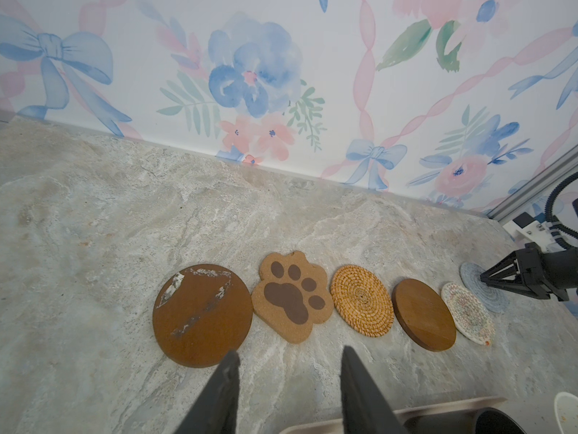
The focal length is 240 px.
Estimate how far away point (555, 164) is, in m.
0.634
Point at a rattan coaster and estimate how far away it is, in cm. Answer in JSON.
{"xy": [357, 290], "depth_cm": 37.8}
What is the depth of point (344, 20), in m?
0.360
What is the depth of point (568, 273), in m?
0.383
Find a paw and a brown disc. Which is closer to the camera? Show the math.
Paw: pixel (292, 299), depth ≈ 32.8 cm
Brown disc: pixel (203, 306), depth ≈ 27.8 cm
Comparison: 27.8 < 32.8
Closer: brown disc
